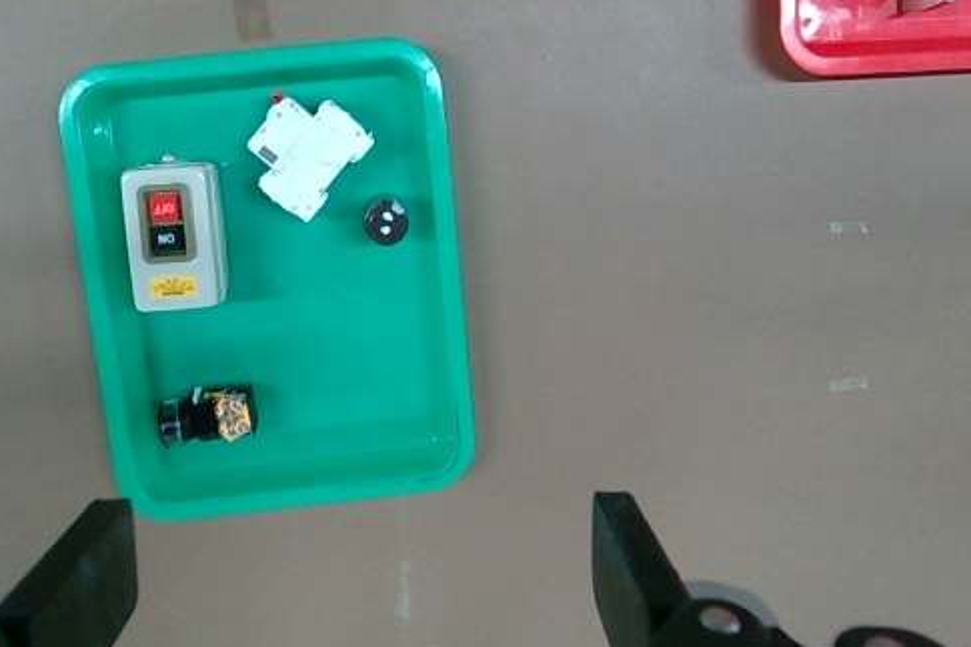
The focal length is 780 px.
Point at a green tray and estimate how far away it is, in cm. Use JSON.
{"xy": [345, 329], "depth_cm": 58.6}
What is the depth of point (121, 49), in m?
0.551
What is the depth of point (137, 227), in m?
0.515
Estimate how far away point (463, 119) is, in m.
0.572
